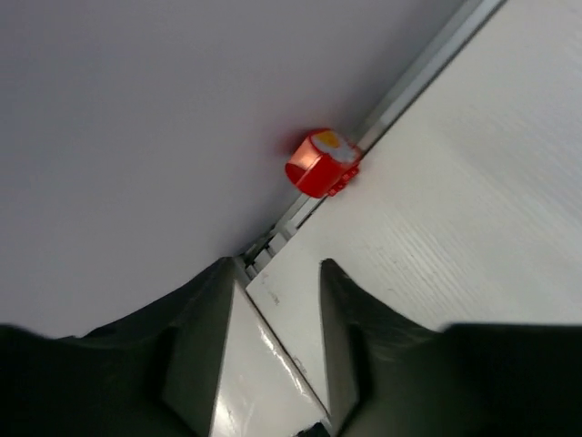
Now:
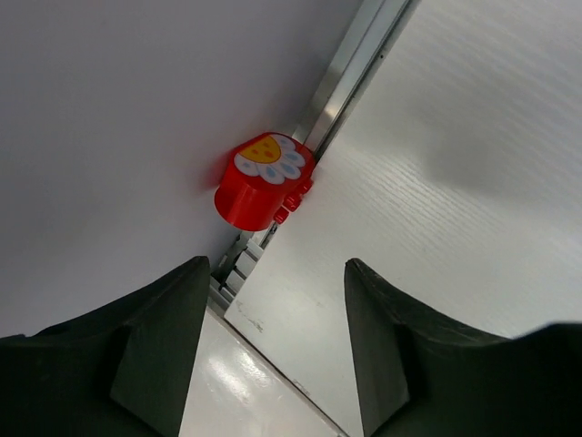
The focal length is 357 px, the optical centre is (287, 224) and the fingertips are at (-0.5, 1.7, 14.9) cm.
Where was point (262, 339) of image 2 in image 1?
[275, 312]
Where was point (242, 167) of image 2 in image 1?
[316, 144]
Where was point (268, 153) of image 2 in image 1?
[331, 141]
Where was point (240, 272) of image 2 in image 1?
[271, 250]
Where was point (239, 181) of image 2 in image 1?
[314, 153]
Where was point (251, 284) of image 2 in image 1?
[278, 260]
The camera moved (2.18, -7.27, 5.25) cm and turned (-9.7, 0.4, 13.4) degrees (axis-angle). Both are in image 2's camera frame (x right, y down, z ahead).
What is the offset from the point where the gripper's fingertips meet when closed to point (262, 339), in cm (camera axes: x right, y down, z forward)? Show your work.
Same point in image 1: (275, 312)
Lens distortion: small
With the camera's turn undone = (275, 312) rotated by (9.7, -0.4, -13.4) degrees = (286, 251)
Disparity in y = 251 − 339 = -88 px
Pixels from centre = 251 − 224 = 27 px
Depth = (focal length × move down − pixels from centre × move ahead) ÷ disparity = (357 × (-7.27) − 27 × 5.25) ÷ (-88) = (-2595.39 − 141.75) ÷ (-88) = -2737.14 ÷ (-88) = 31.1 cm
Right of the camera = (x − centre x) × depth ÷ focal length = (262 − 287) × 31.1 ÷ 357 = -2.2 cm
Down from the camera = (y − centre y) × depth ÷ focal length = (339 − 224) × 31.1 ÷ 357 = 10.0 cm
Offset = (right, down, depth) − fingertips = (-2.2, 10.0, 31.1) − (-0.5, 1.7, 14.9) = (-1.7, 8.3, 16.2) cm
Would the fingertips close on that exact spot? no
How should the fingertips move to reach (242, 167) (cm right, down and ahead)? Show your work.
Same point in image 1: (316, 144)
Lens distortion: small
With the camera's turn undone = (316, 144) rotated by (9.7, -0.4, -13.4) degrees = (287, 73)
Disparity in y = 73 − 167 = -94 px
Pixels from centre = 73 − 224 = -151 px
Depth = (focal length × move down − pixels from centre × move ahead) ÷ disparity = (357 × (-7.27) − (-151) × 5.25) ÷ (-94) = (-2595.39 − (-792.75)) ÷ (-94) = -1802.64 ÷ (-94) = 19.2 cm
Right of the camera = (x − centre x) × depth ÷ focal length = (242 − 287) × 19.2 ÷ 357 = -2.4 cm
Down from the camera = (y − centre y) × depth ÷ focal length = (167 − 224) × 19.2 ÷ 357 = -3.1 cm
Offset = (right, down, depth) − fingertips = (-2.4, -3.1, 19.2) − (-0.5, 1.7, 14.9) = (-1.9, -4.8, 4.3) cm
Would the fingertips close on that exact spot? no
